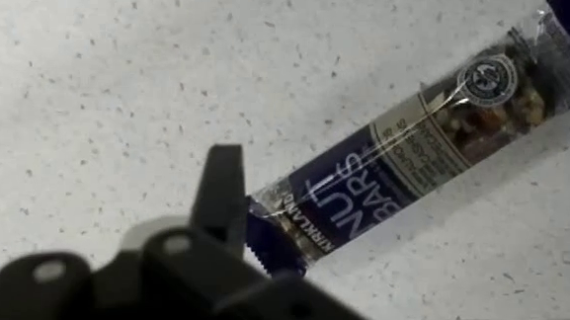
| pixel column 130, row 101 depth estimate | 28.8 cm |
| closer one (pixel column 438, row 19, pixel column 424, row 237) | pixel column 438, row 19 |
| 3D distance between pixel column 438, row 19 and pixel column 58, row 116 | 15.6 cm |
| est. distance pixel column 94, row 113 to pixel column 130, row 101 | 1.7 cm |
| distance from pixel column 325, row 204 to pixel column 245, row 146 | 4.1 cm |
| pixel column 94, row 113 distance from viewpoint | 29.3 cm |
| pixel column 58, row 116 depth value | 29.5 cm |
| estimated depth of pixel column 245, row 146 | 29.0 cm |
